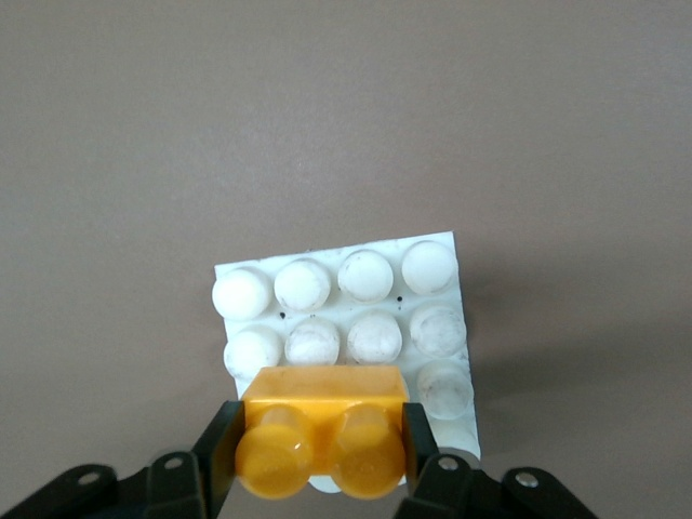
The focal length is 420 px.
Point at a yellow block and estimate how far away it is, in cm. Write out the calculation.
Position in the image: (316, 418)
Edge pixels: (245, 431), (400, 431)
Size in pixels = 400 - 245 = 155 px
Real size: about 5.1 cm
Depth = focal length * real size / size in pixels = 420 * 5.1 / 155 = 13.8 cm
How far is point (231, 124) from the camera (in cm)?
21.9
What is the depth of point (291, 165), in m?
0.220
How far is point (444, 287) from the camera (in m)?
0.200
